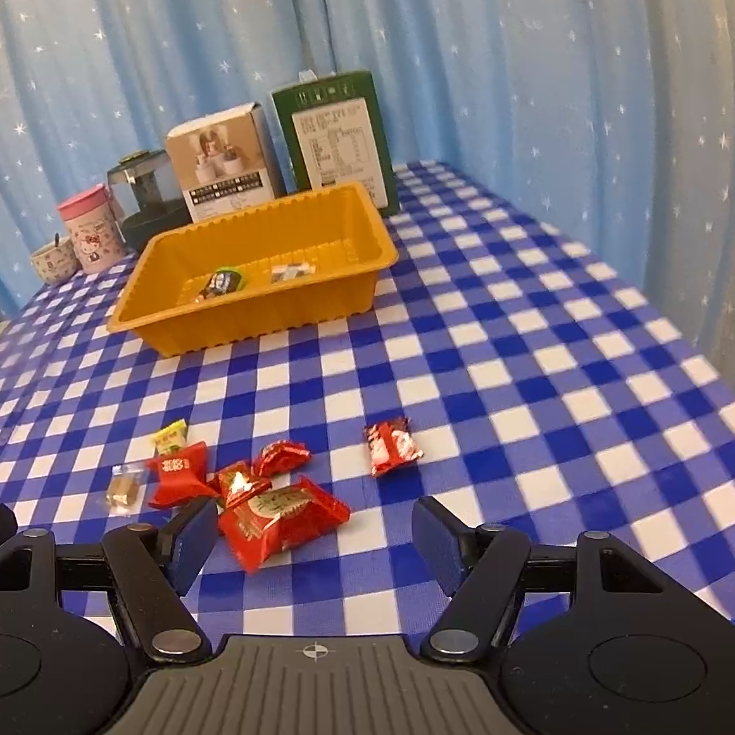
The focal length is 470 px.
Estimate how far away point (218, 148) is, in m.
0.604
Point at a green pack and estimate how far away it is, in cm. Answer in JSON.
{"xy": [332, 118], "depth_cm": 51.6}
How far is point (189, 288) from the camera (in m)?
0.566
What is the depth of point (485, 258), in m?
0.469
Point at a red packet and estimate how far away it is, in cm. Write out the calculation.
Pixel: (275, 521)
Endpoints: (229, 546), (329, 494)
Span in the image = sqrt((329 - 229)^2 + (546 - 494)^2) = 113 px
Real span ≈ 6.5 cm
Depth = focal length * real span / span in the image = 470 * 6.5 / 113 = 27.0 cm
